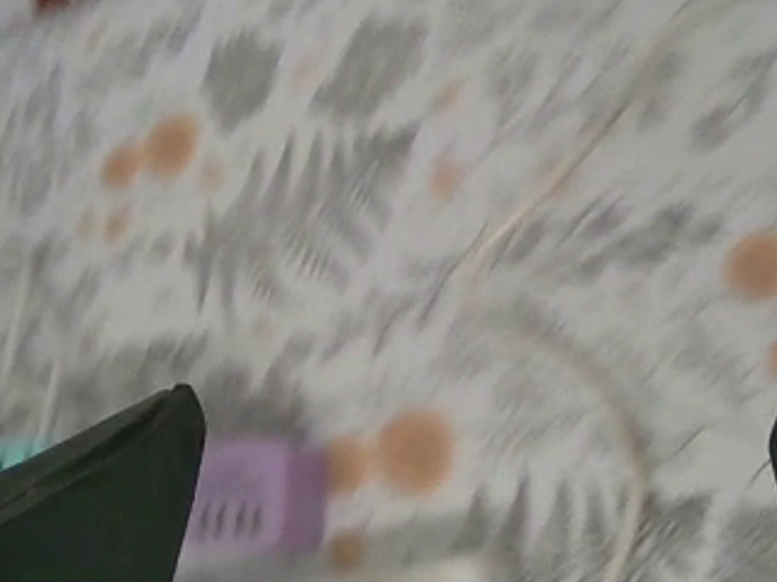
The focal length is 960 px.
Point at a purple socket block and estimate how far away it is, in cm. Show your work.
Position in the image: (259, 502)
Endpoints: (253, 552), (261, 438)
Apparent size = √((261 − 253)² + (552 − 438)²) = 114 px
Actual size ≈ 5.1 cm
Depth = focal length × actual size ÷ apparent size = 960 × 5.1 ÷ 114 = 42.9 cm
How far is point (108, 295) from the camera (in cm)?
55.8
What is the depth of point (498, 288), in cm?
44.1
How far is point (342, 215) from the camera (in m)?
0.49
